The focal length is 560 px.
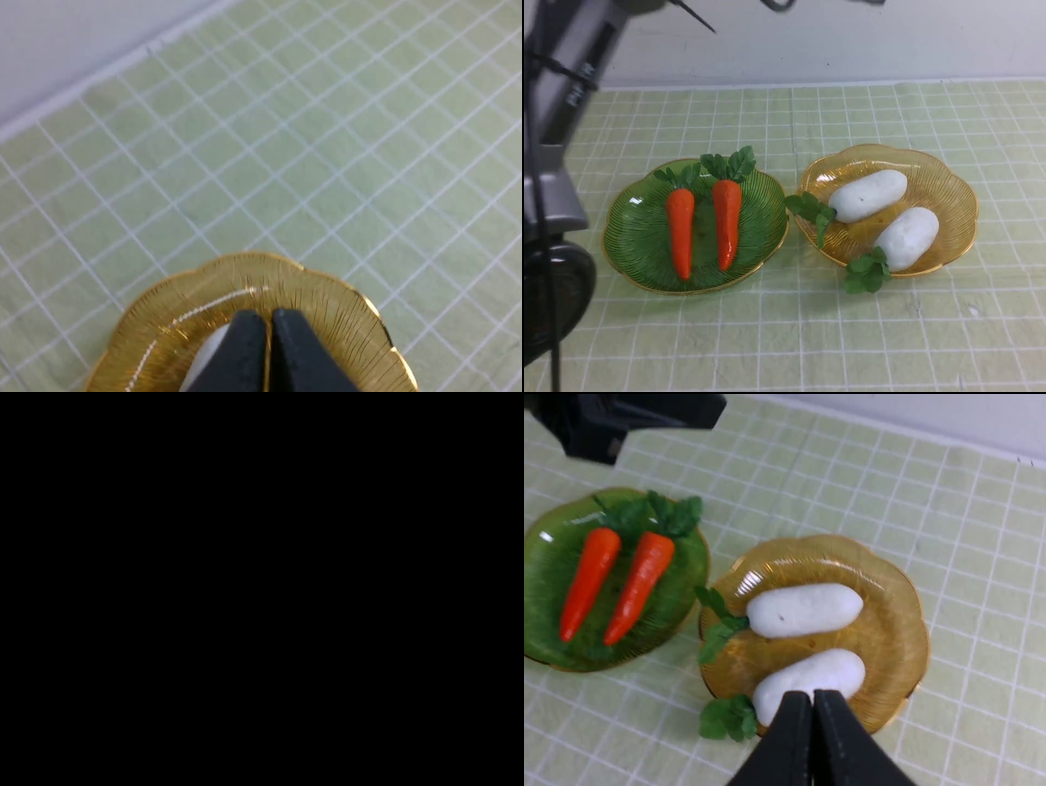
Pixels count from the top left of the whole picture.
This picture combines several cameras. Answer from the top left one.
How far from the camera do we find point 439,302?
1.647 ft

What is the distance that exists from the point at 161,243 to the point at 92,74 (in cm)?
21.1

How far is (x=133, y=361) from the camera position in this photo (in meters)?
0.435

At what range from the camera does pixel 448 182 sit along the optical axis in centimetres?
56.5

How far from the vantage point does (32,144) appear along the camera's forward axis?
1.817ft

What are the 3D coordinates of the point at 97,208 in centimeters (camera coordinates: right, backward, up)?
(-15.2, -52.5, -1.2)

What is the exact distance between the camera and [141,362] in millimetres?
439

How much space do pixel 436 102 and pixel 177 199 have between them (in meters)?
0.299

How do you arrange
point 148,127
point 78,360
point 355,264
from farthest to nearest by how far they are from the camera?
1. point 148,127
2. point 355,264
3. point 78,360

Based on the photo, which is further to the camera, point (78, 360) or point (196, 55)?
point (196, 55)

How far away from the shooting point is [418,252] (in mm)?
525

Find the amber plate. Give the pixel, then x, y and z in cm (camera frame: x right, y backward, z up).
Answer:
(344, 302), at (6.8, -46.6, -8.9)

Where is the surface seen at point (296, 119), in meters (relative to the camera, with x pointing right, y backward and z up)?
(0.037, -0.591, 0.080)

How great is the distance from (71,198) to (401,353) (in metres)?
0.327

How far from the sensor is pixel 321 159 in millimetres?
568

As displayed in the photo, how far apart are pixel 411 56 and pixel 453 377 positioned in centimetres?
35.3

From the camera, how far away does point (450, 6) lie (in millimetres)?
686

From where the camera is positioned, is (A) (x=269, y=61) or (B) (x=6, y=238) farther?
(A) (x=269, y=61)
